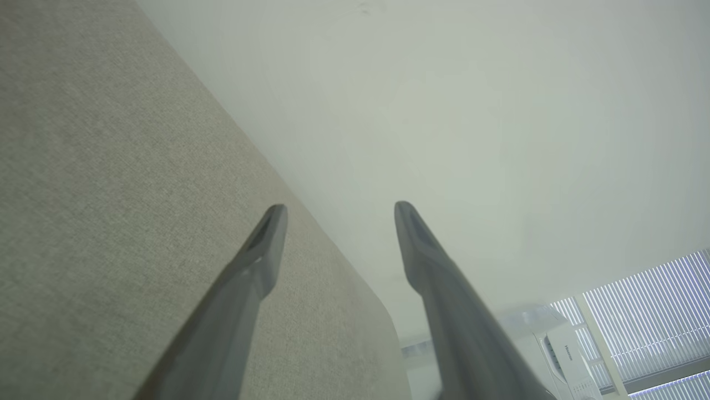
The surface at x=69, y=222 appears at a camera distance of 148 millimetres.
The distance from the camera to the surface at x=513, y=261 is 947 millimetres.
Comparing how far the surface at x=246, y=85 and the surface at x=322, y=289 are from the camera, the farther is the surface at x=246, y=85.
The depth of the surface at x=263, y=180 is 386 millimetres.
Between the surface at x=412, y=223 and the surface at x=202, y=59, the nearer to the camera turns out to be the surface at x=412, y=223.
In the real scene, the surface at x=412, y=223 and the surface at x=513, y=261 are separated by 1043 millimetres, point to point.
